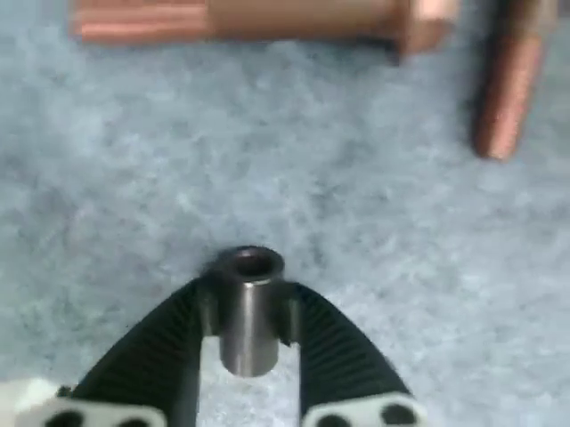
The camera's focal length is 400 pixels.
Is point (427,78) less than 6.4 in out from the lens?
yes
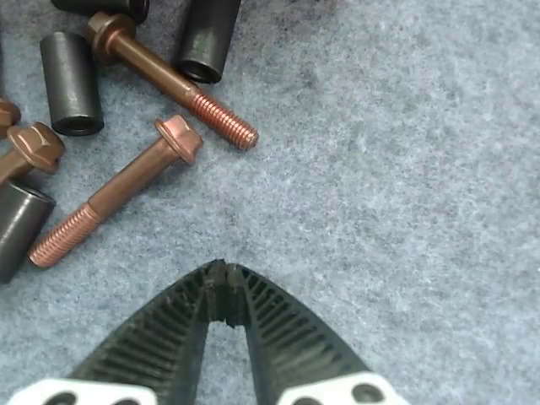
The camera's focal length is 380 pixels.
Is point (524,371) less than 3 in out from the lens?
no
